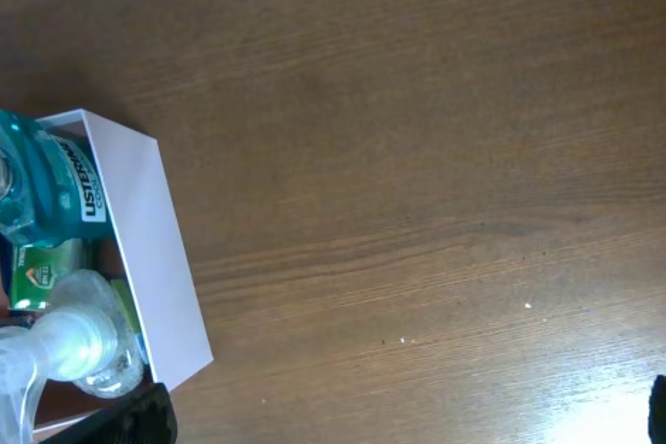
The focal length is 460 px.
Give me the fingertip distance to the blue mouthwash bottle. Answer in millimetres. A rough figure will do. Leave out the unit.
Answer: 260
